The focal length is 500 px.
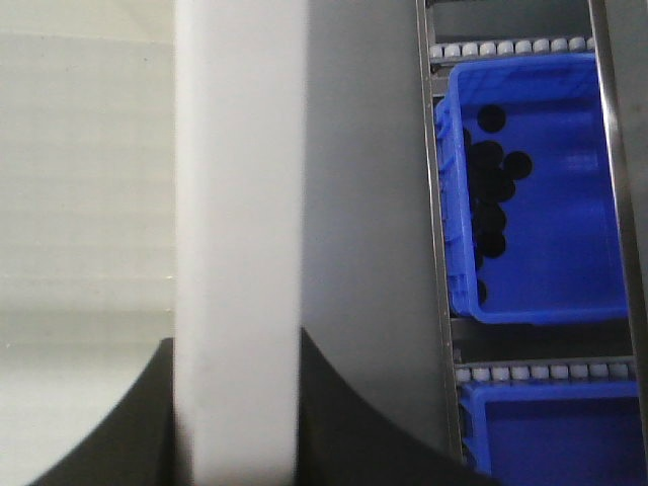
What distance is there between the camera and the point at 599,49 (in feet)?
1.32

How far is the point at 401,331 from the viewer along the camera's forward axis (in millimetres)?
1052

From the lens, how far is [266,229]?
0.07 metres

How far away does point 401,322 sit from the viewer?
1.06 m

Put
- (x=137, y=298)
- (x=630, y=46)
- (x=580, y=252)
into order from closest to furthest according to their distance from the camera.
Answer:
(x=137, y=298) → (x=630, y=46) → (x=580, y=252)

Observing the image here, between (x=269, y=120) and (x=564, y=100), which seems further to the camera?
(x=564, y=100)

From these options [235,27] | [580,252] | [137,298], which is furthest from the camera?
[580,252]

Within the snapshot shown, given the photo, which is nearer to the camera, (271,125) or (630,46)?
(271,125)

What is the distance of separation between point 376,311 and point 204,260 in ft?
3.35

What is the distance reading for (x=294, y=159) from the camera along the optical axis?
75 mm

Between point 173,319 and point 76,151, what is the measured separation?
0.11 metres

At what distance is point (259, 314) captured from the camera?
0.08 meters

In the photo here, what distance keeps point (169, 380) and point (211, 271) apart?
31 millimetres

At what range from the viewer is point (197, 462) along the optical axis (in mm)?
78

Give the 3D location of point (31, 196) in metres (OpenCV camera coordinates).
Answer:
(-0.163, -0.015, 0.283)

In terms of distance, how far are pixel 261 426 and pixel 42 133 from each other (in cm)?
26.9

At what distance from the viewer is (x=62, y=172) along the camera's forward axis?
0.28 metres

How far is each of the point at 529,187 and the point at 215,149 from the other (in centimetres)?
97.3

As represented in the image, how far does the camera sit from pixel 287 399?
7.8 cm

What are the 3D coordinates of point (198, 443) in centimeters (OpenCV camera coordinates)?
(-1.9, 3.4, 7.7)

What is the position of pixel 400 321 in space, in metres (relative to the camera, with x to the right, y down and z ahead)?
(0.162, 0.206, 1.058)
